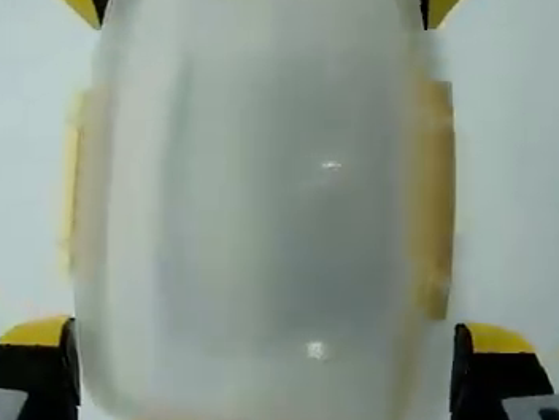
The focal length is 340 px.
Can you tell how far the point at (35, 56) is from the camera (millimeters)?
188 millimeters
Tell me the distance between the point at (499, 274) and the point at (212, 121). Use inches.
6.5 inches
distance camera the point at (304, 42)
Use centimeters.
15.5 centimeters
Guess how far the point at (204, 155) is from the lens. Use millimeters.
163 millimeters
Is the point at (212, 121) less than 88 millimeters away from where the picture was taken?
no
